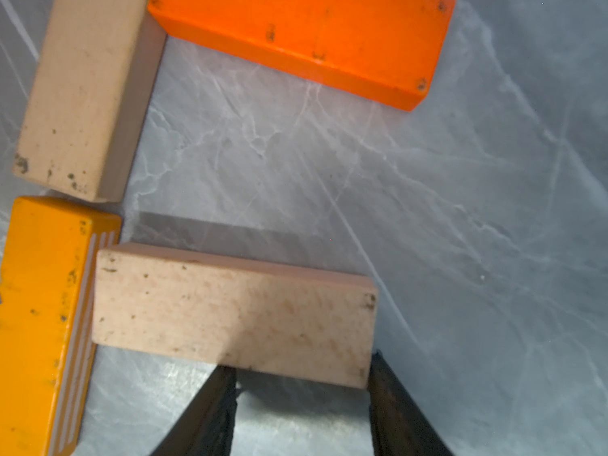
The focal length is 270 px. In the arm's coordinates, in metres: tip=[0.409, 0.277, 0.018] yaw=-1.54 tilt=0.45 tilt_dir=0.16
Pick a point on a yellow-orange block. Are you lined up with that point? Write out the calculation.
Yellow-orange block: pixel (39, 352)
Going straight down, the gripper lands at: (303, 371)
Offset right in the image ≈ -0.086 m
Offset up in the image ≈ 0.008 m
Image right, in the arm's axes = (cos(yaw), sin(yaw)) = (cos(-1.54), sin(-1.54)) = (0.031, -1.000)
Image up, in the arm's axes = (-sin(yaw), cos(yaw)) = (1.000, 0.031)
Move = offset right × image right + offset up × image up = -0.086 × (0.031, -1.000) + 0.008 × (1.000, 0.031) = (0.005, 0.086) m
Goal = tip + move = (0.409, 0.277) + (0.005, 0.086) = (0.414, 0.363) m
Distance to move = √(0.005² + 0.086²) = 0.086 m
Lined up (within 0.02 m)? 0.086 ≥ 0.02, so no
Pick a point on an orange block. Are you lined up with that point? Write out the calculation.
Orange block: pixel (352, 33)
Going straight down, the gripper lands at: (303, 371)
Offset right in the image ≈ 0.015 m
Offset up in the image ≈ 0.101 m
Image right, in the arm's axes = (cos(yaw), sin(yaw)) = (cos(-1.54), sin(-1.54)) = (0.031, -1.000)
Image up, in the arm's axes = (-sin(yaw), cos(yaw)) = (1.000, 0.031)
Move = offset right × image right + offset up × image up = 0.015 × (0.031, -1.000) + 0.101 × (1.000, 0.031) = (0.101, -0.012) m
Goal = tip + move = (0.409, 0.277) + (0.101, -0.012) = (0.510, 0.265) m
Distance to move = √(0.101² + (-0.012)²) = 0.102 m
Lined up (within 0.02 m)? 0.102 ≥ 0.02, so no
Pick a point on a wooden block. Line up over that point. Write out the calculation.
Wooden block: pixel (266, 317)
Going straight down, the gripper lands at: (303, 371)
Offset right in the image ≈ -0.010 m
Offset up in the image ≈ 0.021 m
Image right, in the arm's axes = (cos(yaw), sin(yaw)) = (cos(-1.54), sin(-1.54)) = (0.031, -1.000)
Image up, in the arm's axes = (-sin(yaw), cos(yaw)) = (1.000, 0.031)
Move = offset right × image right + offset up × image up = -0.010 × (0.031, -1.000) + 0.021 × (1.000, 0.031) = (0.021, 0.011) m
Goal = tip + move = (0.409, 0.277) + (0.021, 0.011) = (0.430, 0.288) m
Distance to move = √(0.021² + 0.011²) = 0.024 m
Lined up to begin with (within 0.02 m)? 0.024 ≥ 0.02, so no
